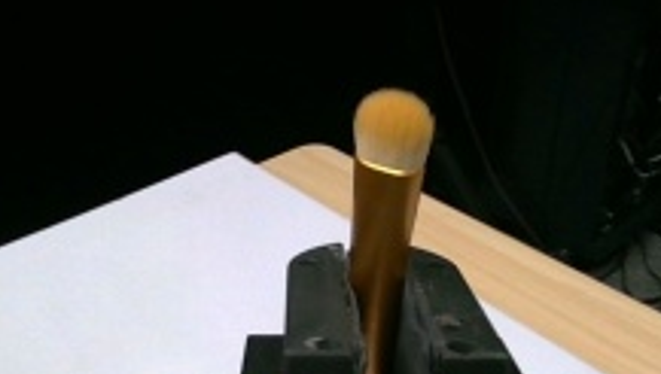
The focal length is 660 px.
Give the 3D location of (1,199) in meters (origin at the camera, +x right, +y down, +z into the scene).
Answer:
(-0.452, 0.017, 0.890)

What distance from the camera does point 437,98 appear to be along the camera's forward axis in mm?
1489

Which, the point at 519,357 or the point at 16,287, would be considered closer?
the point at 519,357

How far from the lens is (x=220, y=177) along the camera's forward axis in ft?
2.00

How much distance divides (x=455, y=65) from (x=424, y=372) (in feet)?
4.72

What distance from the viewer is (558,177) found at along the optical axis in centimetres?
147.1

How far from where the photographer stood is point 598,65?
133.3cm

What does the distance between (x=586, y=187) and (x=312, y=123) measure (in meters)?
0.61

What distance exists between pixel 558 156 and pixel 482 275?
40.71 inches

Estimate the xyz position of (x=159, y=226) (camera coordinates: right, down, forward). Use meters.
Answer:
(-0.142, 0.034, 0.546)

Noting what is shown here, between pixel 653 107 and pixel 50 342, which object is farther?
pixel 653 107

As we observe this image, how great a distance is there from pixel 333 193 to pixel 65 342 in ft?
0.90

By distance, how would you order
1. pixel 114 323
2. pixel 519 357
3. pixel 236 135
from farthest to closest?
pixel 236 135 → pixel 114 323 → pixel 519 357

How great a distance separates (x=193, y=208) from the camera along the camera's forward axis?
56.8cm

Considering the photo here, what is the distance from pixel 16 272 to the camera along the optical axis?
0.50 m

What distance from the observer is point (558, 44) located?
1370 mm

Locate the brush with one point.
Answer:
[385, 229]

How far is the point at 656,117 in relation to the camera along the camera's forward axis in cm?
155.8
